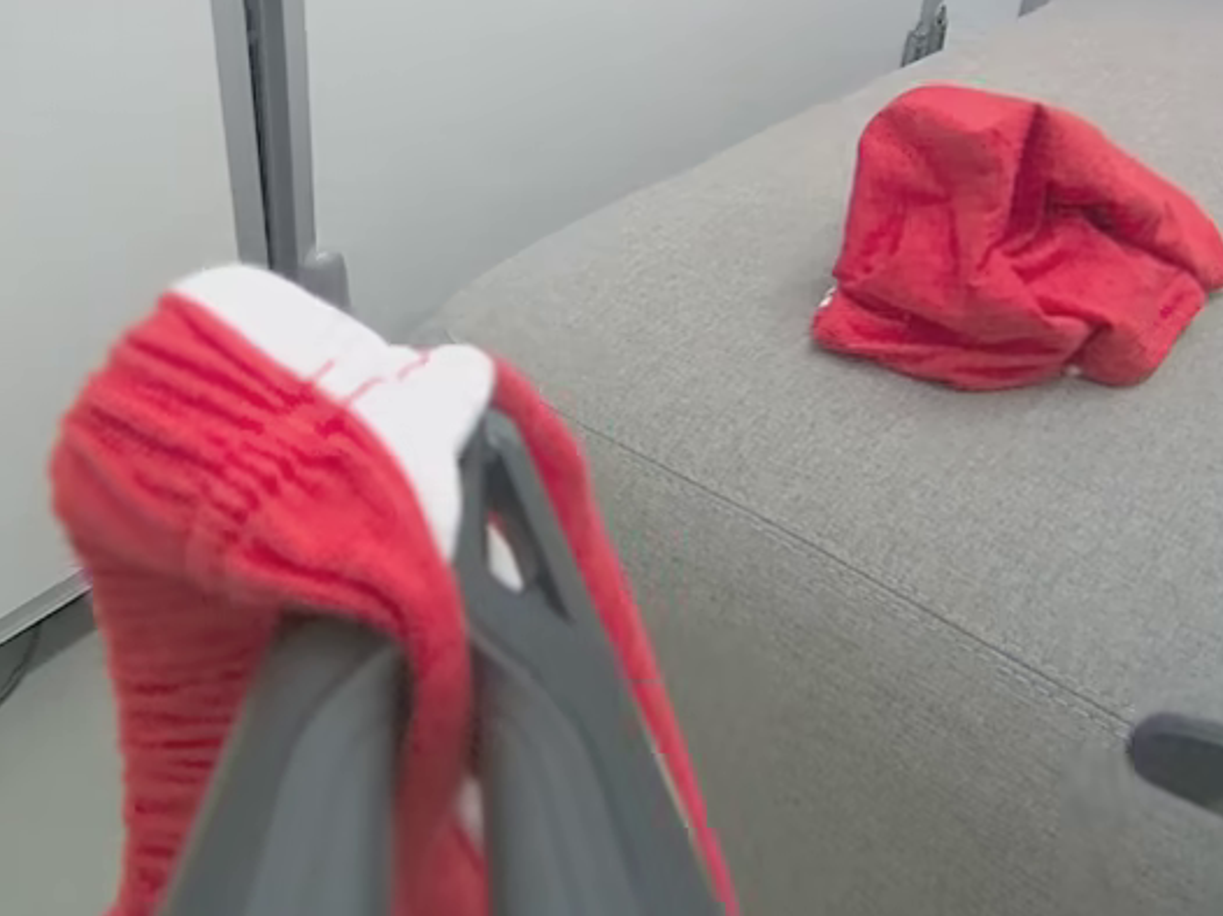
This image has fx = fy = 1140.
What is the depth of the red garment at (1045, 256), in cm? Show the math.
Actual span ≈ 16.3 cm
Edges: (850, 206), (1204, 298)
Span in pixels = √((1204 − 850)² + (298 − 206)²) = 366 px
Distance from the camera = focal length × actual span / span in pixels = 1140 × 16.3 / 366 = 50.8 cm
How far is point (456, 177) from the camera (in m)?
0.95
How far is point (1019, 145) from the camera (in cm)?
46.7
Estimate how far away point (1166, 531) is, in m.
0.41
